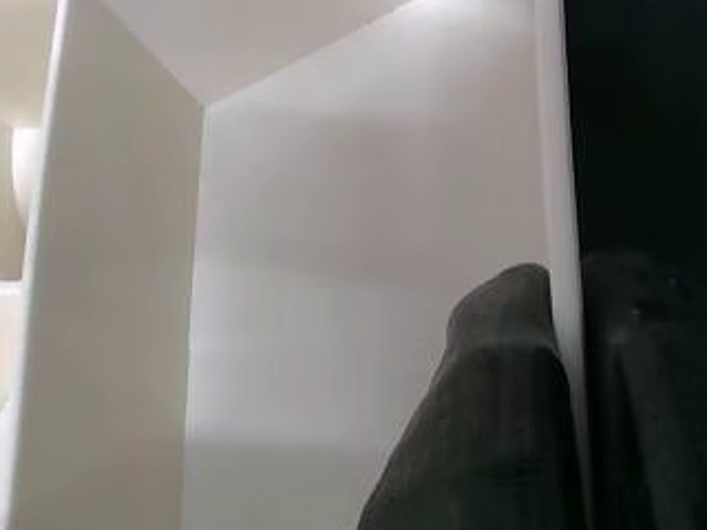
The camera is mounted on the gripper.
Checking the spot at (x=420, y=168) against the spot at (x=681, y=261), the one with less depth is the spot at (x=681, y=261).
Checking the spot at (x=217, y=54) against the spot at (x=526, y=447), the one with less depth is the spot at (x=526, y=447).
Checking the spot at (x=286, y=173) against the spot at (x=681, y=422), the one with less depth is the spot at (x=681, y=422).
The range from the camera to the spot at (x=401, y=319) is 12 cm.
